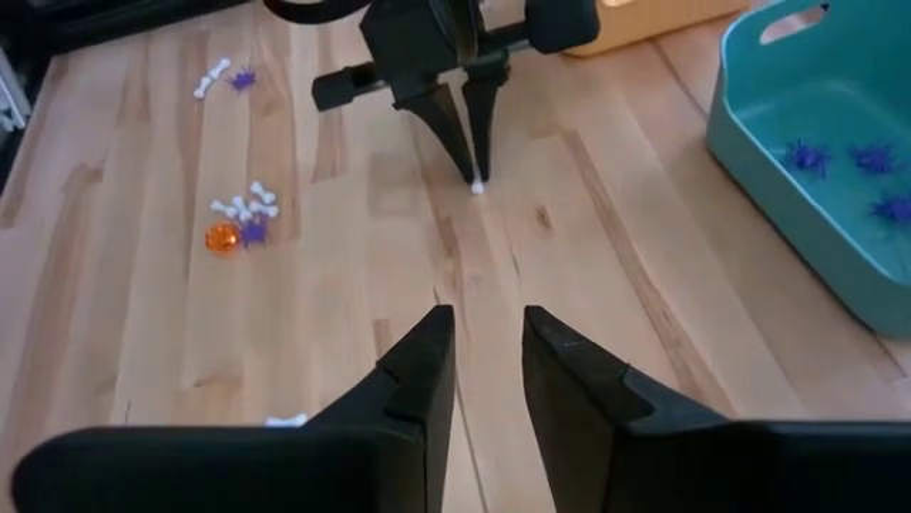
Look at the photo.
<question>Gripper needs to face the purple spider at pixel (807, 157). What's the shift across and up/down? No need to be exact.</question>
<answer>22 centimeters right and 1 centimeter up should do it.</answer>
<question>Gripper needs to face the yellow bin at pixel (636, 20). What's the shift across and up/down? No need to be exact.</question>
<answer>13 centimeters right and 10 centimeters up should do it.</answer>
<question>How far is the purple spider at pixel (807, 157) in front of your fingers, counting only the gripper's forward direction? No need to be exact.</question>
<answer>Something like 21 centimeters.</answer>
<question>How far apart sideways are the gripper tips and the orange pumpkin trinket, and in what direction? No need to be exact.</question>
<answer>Roughly 18 centimeters left for the orange pumpkin trinket.</answer>
